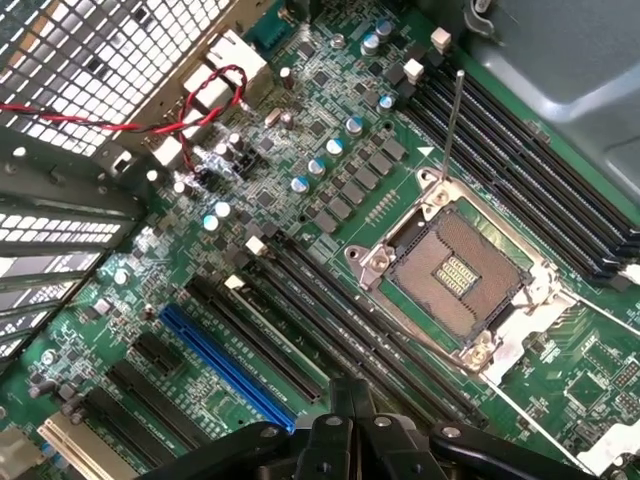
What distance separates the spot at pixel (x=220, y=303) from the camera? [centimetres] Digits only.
20.0
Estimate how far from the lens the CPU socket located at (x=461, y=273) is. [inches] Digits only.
8.1
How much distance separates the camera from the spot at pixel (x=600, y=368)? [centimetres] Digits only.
20.5
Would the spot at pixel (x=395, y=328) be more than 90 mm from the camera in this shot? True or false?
True
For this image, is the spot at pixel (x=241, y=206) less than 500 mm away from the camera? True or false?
True
